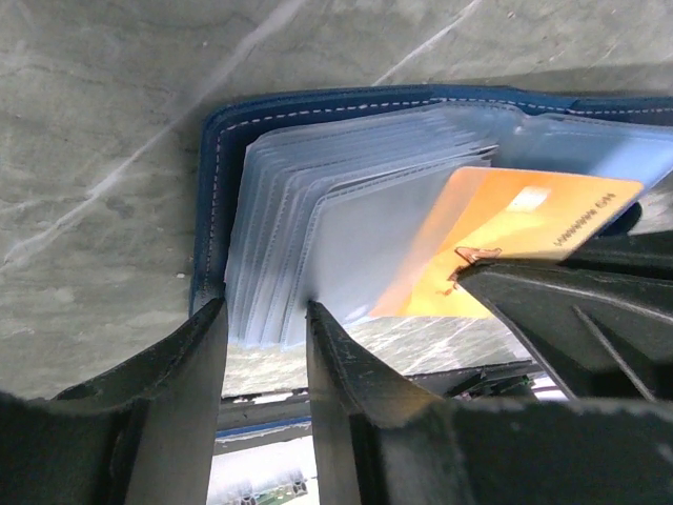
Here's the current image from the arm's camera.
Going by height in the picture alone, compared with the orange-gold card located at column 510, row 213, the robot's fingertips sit lower.
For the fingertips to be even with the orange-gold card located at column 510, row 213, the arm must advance 1.3 cm.
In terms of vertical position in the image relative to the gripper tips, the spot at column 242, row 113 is further up.
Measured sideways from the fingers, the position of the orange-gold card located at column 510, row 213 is 7.2 cm to the right.
